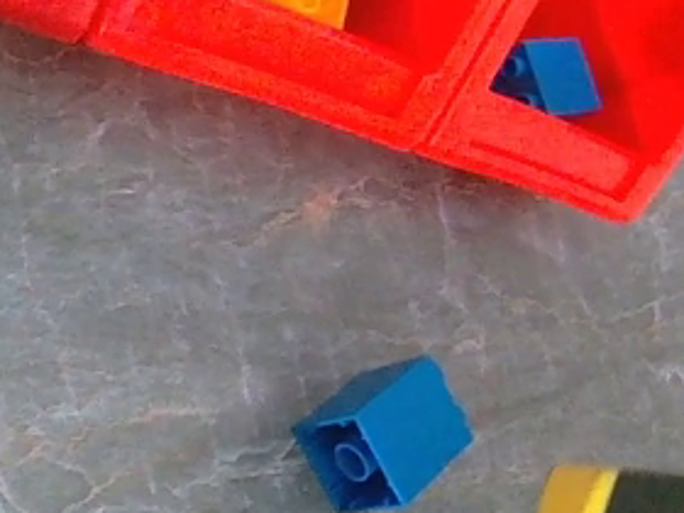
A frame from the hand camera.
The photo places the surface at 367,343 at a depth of 0.329 meters.
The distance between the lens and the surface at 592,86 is 0.398 meters.
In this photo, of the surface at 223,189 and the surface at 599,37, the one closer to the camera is the surface at 223,189.
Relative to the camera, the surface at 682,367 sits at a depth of 0.447 meters.
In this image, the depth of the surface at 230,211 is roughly 0.307 meters.
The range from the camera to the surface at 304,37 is 0.285 meters.
